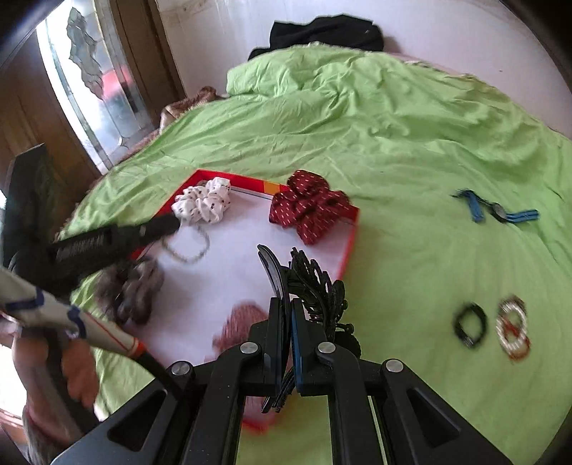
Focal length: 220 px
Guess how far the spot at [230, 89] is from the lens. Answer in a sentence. It's 52.3 cm away.
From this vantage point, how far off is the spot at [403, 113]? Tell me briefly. 33.0 cm or so.
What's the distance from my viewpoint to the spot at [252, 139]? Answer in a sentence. The depth is 40.4 cm.
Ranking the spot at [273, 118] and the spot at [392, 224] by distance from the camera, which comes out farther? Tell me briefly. Looks like the spot at [273, 118].
